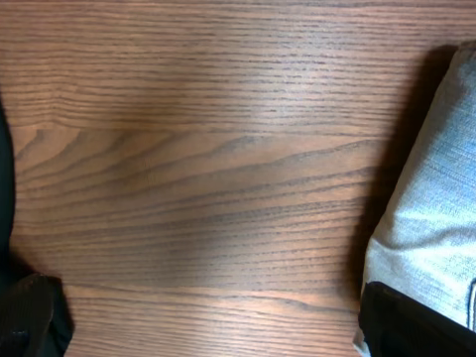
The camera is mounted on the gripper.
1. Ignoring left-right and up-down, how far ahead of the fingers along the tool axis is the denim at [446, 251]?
7.4 centimeters or so.
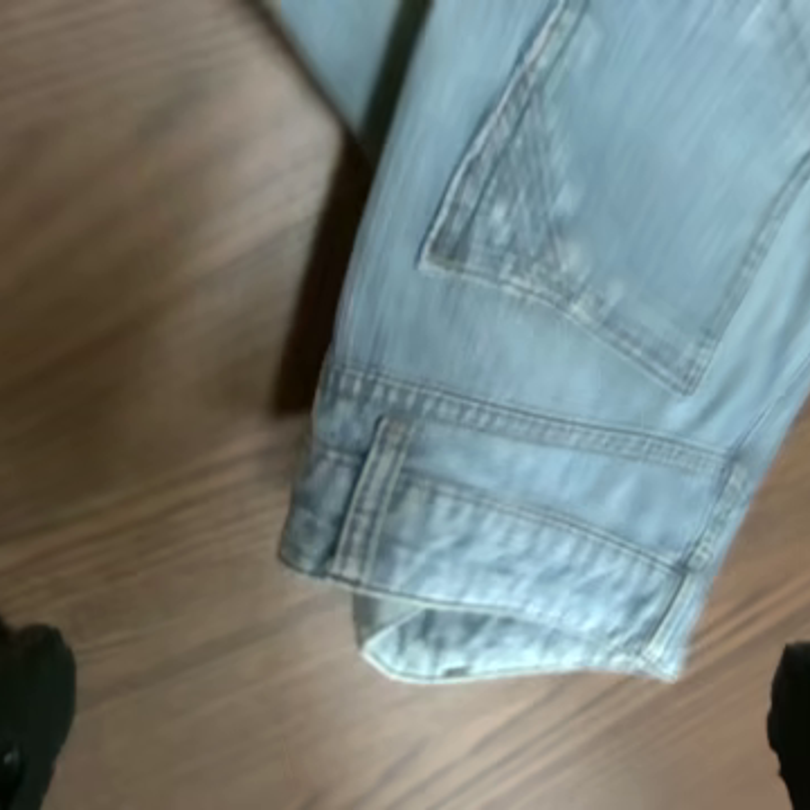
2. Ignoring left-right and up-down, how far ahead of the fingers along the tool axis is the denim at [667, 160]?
19.3 centimeters or so.
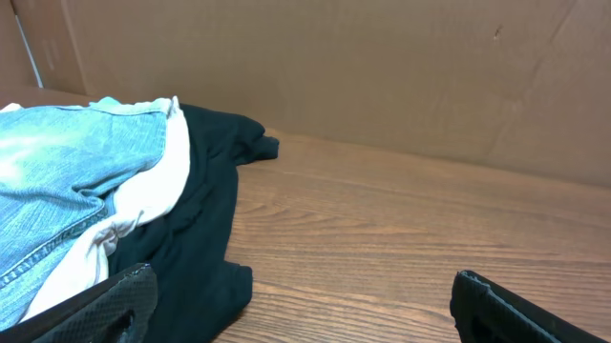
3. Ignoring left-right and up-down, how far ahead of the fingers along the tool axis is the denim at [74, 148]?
24.9 centimeters or so.
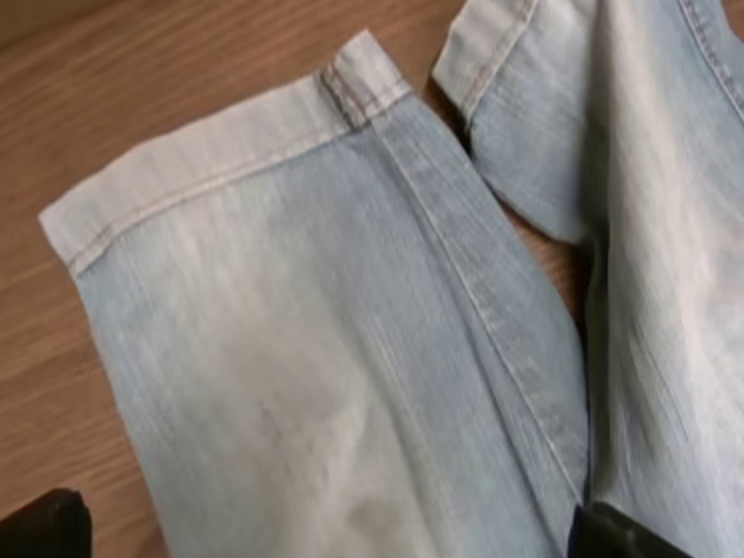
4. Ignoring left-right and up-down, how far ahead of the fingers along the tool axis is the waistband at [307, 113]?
27.1 centimeters or so.
